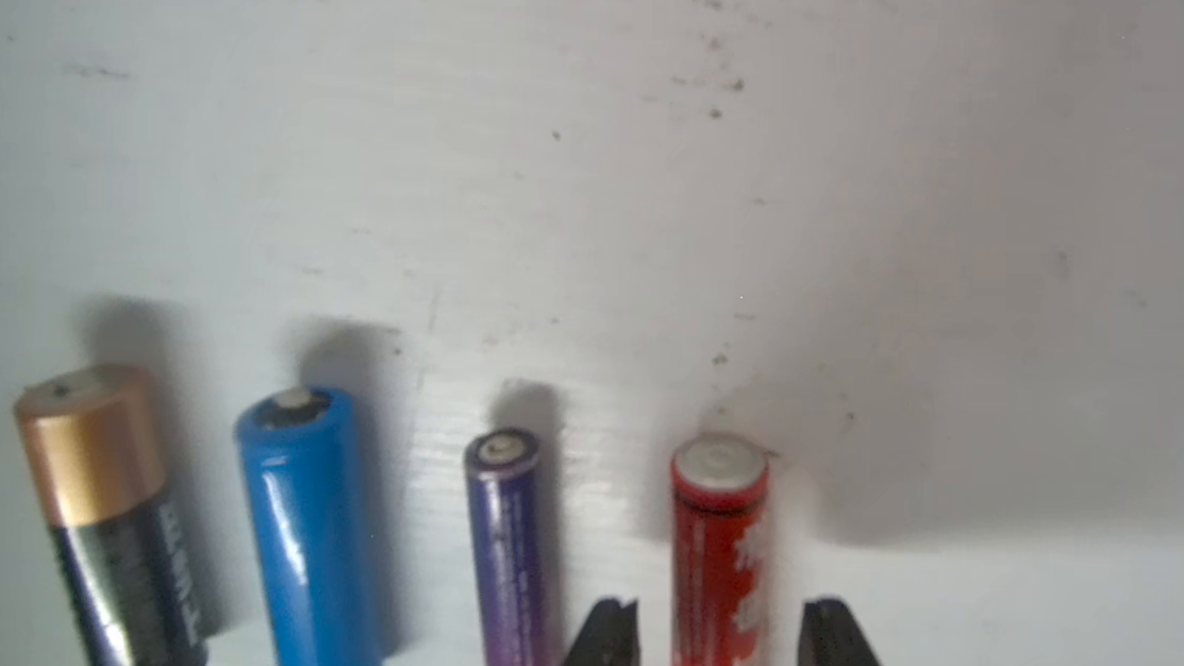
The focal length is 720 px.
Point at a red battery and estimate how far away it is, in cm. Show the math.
Position in the image: (716, 538)
Opposite edges: (672, 613), (767, 613)
Span in pixels = 767 − 672 = 95 px
Actual span ≈ 1.3 cm
Depth = focal length × actual span ÷ span in pixels = 720 × 1.3 ÷ 95 = 9.9 cm
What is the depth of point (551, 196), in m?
0.092
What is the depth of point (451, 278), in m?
0.096
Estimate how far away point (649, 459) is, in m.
0.103
